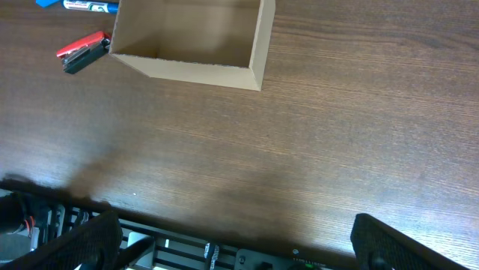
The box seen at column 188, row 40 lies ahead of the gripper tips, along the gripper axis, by 36 cm.
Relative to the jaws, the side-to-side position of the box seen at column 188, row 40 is 8 cm left.
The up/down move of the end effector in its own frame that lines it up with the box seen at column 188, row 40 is 4 cm up.
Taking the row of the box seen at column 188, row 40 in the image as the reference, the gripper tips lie below it.
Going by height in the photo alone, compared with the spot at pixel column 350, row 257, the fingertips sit higher.
